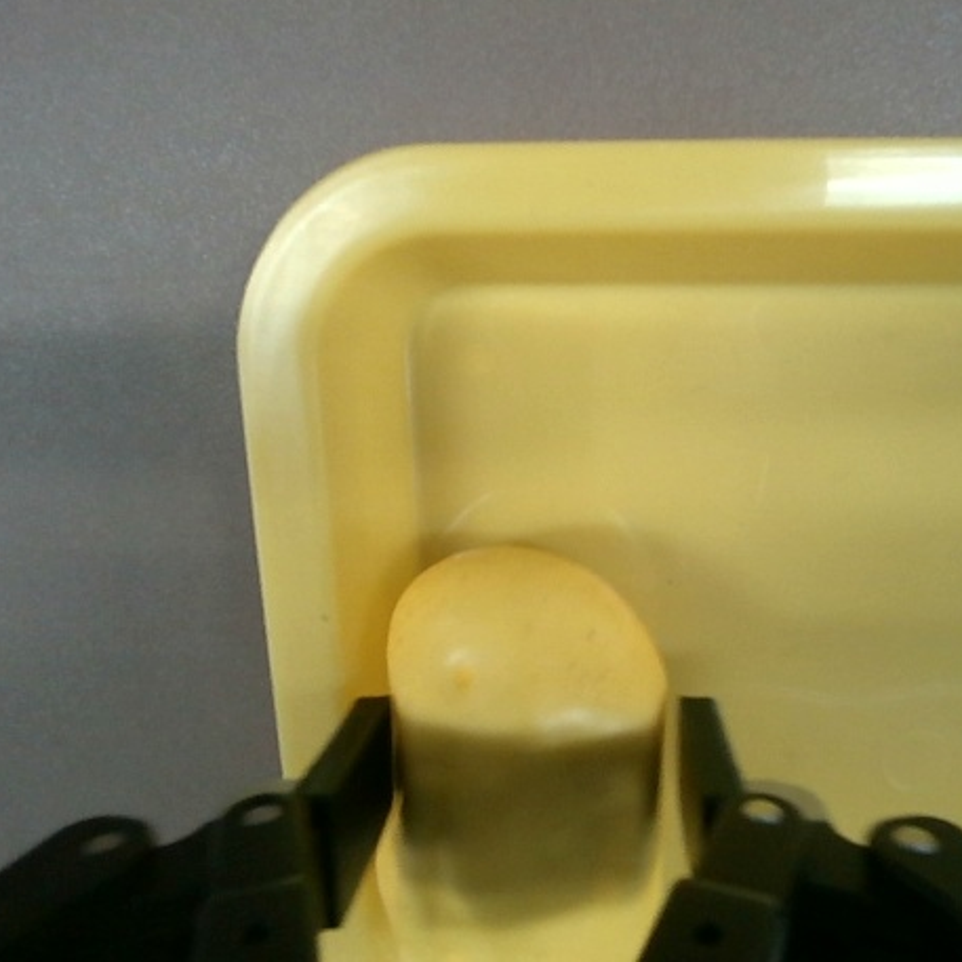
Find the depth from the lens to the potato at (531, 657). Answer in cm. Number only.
15
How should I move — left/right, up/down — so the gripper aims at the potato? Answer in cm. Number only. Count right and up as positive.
(+0, +3)
